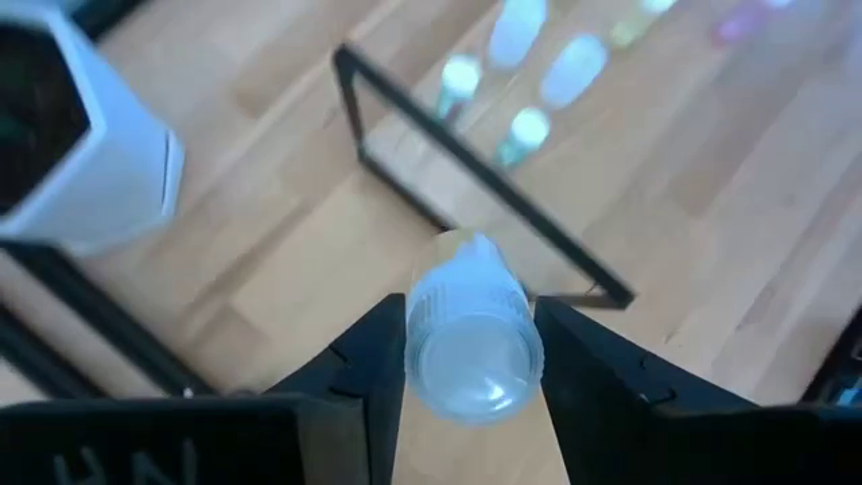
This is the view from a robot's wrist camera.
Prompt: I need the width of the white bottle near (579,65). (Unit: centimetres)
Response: 4

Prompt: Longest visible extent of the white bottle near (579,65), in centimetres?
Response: 6

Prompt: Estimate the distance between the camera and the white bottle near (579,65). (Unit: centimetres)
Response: 32

